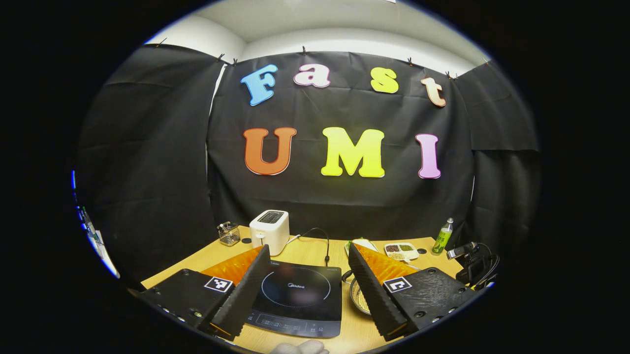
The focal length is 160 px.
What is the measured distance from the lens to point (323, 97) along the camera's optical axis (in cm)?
76.6

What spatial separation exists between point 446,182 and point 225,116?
1.426m

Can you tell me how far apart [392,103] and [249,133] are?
85.2 cm

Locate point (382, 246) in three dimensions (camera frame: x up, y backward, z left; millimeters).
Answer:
(-348, -612, -311)

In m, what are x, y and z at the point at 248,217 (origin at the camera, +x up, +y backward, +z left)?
(-0.243, -0.822, 0.378)

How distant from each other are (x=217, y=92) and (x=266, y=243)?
3.636 ft

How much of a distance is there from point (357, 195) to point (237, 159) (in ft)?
2.245

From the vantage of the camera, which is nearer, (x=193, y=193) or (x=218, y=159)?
(x=193, y=193)

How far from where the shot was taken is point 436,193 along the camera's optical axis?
72.9 centimetres

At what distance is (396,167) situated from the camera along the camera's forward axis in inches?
30.09

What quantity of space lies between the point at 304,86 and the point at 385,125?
52.6 centimetres

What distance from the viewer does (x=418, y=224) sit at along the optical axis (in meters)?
0.766

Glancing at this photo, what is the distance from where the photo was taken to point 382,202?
770 millimetres

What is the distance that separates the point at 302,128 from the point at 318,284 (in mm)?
782

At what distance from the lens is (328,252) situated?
594 mm

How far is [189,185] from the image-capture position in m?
0.665

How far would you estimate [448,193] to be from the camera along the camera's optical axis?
27.64 inches

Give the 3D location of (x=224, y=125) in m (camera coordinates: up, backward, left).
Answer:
(0.377, -0.790, 0.548)

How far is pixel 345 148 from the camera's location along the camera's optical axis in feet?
2.571
